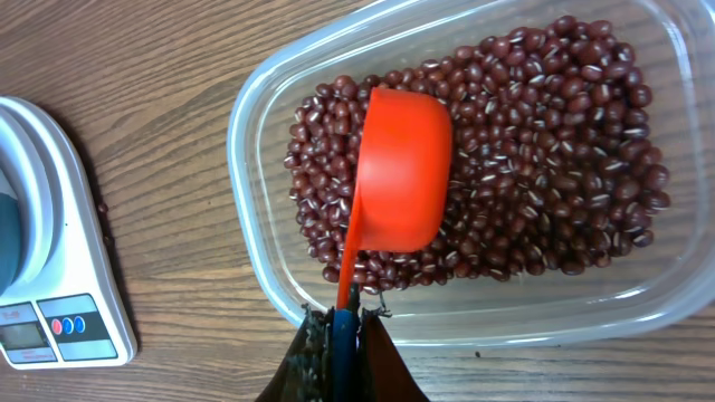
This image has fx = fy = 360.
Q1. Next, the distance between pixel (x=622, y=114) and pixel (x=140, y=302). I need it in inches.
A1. About 12.5in

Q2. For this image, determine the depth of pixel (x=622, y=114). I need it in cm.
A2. About 11.9cm

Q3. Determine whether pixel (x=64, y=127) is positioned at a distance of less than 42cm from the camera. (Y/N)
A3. Y

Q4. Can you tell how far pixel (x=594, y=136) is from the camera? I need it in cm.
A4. About 12.5cm

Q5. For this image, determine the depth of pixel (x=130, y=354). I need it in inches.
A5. About 10.8in

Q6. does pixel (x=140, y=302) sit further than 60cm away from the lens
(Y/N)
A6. N

